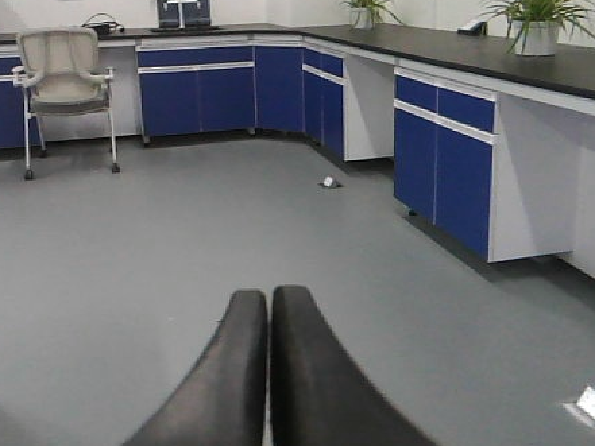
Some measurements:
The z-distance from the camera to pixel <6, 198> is 3443mm.
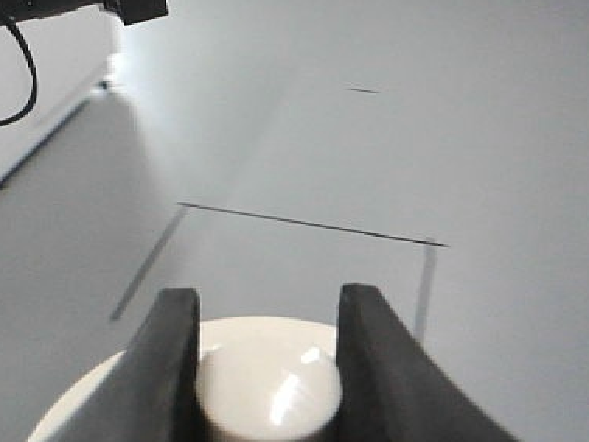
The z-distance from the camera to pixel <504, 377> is 1454mm.
